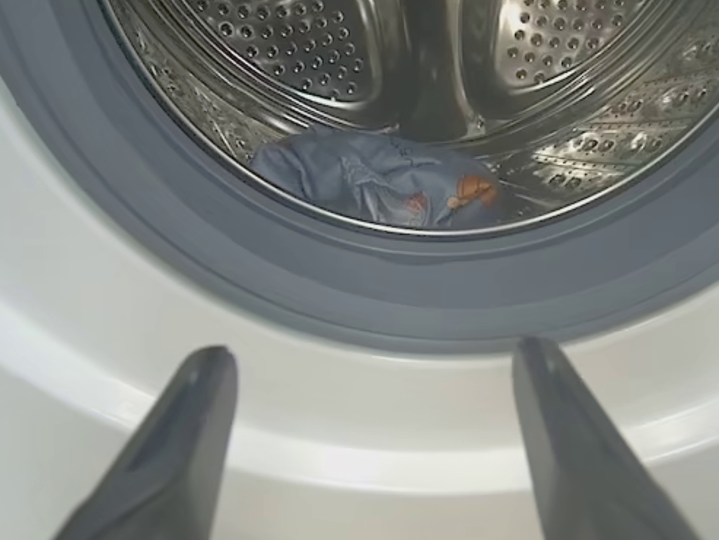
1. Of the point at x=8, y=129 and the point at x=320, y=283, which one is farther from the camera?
The point at x=320, y=283 is deeper.
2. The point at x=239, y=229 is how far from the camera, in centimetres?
It's 29.6 cm away.
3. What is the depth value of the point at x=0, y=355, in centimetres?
It's 29.7 cm away.
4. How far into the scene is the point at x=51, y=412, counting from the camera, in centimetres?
31.7 cm or so.
